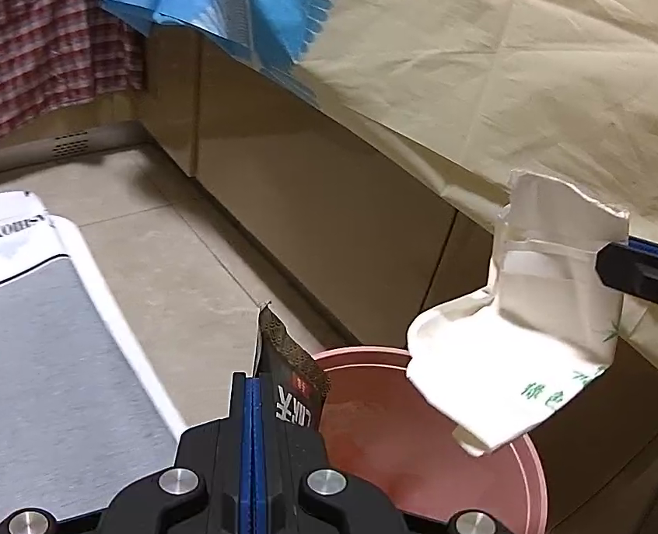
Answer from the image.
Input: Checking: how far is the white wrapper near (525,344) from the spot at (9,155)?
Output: ~122.9cm.
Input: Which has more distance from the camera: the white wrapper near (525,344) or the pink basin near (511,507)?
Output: The pink basin.
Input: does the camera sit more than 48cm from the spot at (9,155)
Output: Yep.
